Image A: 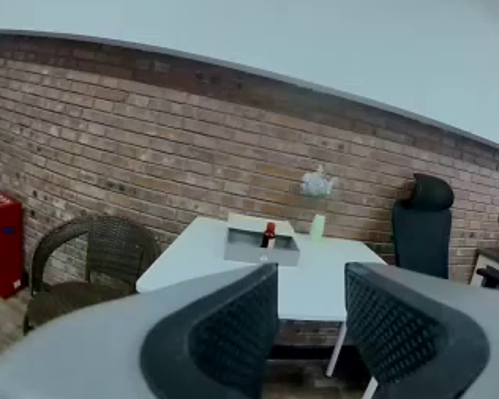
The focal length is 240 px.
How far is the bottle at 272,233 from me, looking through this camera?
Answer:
84.5 cm
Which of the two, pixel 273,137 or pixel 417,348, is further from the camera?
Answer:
Pixel 273,137
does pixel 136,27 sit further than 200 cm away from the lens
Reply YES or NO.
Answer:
NO
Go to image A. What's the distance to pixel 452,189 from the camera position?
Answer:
98.7 cm
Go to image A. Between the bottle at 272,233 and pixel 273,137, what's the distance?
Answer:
46.4 cm
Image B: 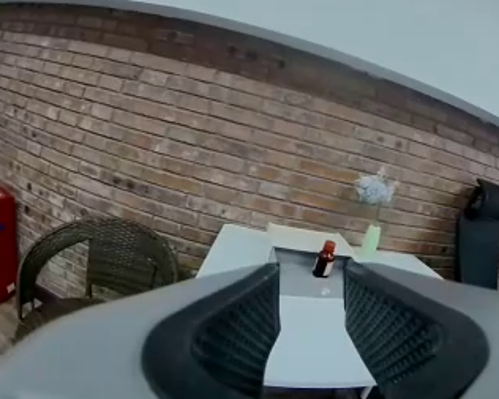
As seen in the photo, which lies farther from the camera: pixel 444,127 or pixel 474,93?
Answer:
Pixel 444,127
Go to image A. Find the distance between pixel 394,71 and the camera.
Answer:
83.7 cm
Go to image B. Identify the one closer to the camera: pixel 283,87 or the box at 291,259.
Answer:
The box at 291,259
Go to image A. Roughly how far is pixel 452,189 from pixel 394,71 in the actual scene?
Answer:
72.7 cm
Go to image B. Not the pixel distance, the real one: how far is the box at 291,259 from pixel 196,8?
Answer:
83.8 cm
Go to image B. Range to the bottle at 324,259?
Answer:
61.9 cm
